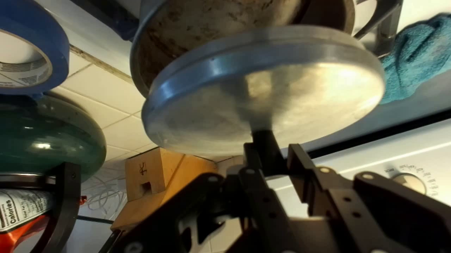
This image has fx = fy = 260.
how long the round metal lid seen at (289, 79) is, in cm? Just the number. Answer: 13.0
